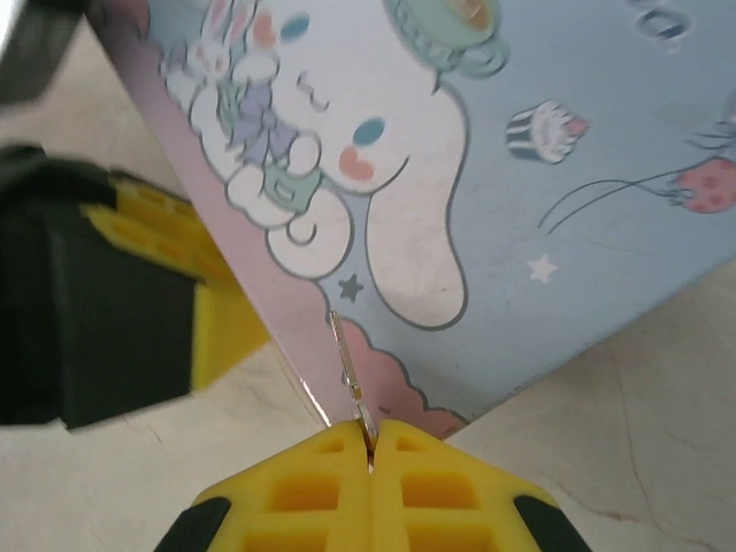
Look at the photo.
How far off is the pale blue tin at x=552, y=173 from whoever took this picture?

100 mm or so.

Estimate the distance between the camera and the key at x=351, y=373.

It's roughly 109 mm from the lens.

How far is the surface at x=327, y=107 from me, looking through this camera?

118 mm, roughly.

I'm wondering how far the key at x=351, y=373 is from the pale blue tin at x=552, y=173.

About 65 mm apart.

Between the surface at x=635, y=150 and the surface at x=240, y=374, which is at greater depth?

The surface at x=240, y=374, by depth.

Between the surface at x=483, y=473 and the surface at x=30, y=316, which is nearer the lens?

The surface at x=483, y=473 is nearer.

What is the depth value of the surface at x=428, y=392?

Roughly 106 mm.

